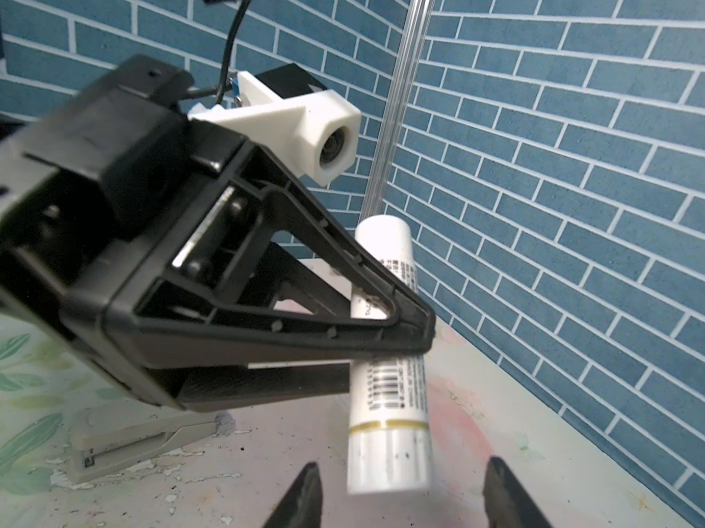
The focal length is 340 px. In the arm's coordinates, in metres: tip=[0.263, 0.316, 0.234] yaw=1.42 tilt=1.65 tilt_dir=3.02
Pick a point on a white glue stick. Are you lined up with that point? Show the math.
White glue stick: pixel (389, 437)
Spot straight below the gripper: (394, 477)
Error right in the image ≈ -0.004 m
Error up in the image ≈ 0.004 m
Image right, in the arm's axes = (cos(yaw), sin(yaw)) = (cos(1.42), sin(1.42)) = (0.150, 0.989)
Image up, in the arm's axes = (-sin(yaw), cos(yaw)) = (-0.989, 0.150)
Move = error right × image right + error up × image up = -0.004 × (0.150, 0.989) + 0.004 × (-0.989, 0.150) = (-0.005, -0.003) m
Target = tip + move = (0.263, 0.316) + (-0.005, -0.003) = (0.258, 0.313) m
Distance to move = √((-0.005)² + (-0.003)²) = 0.006 m
Lined up (within 0.02 m)? 0.006 < 0.02, so yes
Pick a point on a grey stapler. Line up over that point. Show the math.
Grey stapler: pixel (139, 444)
Spot straight below the gripper: (394, 477)
Error right in the image ≈ -0.164 m
Error up in the image ≈ 0.156 m
Image right, in the arm's axes = (cos(yaw), sin(yaw)) = (cos(1.42), sin(1.42)) = (0.150, 0.989)
Image up, in the arm's axes = (-sin(yaw), cos(yaw)) = (-0.989, 0.150)
Move = error right × image right + error up × image up = -0.164 × (0.150, 0.989) + 0.156 × (-0.989, 0.150) = (-0.179, -0.139) m
Target = tip + move = (0.263, 0.316) + (-0.179, -0.139) = (0.084, 0.177) m
Distance to move = √((-0.179)² + (-0.139)²) = 0.227 m
Lined up already (within 0.02 m)? 0.227 ≥ 0.02, so no
